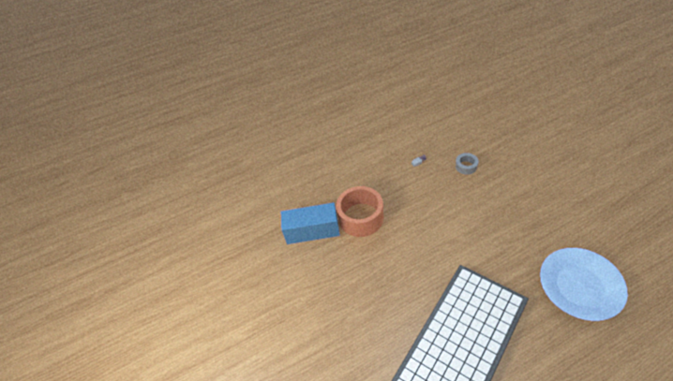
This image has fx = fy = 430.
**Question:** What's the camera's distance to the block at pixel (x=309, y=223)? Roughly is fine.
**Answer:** 33 inches

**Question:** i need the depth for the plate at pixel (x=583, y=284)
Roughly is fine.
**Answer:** 29 inches

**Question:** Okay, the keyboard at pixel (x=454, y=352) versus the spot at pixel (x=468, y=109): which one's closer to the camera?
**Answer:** The keyboard at pixel (x=454, y=352)

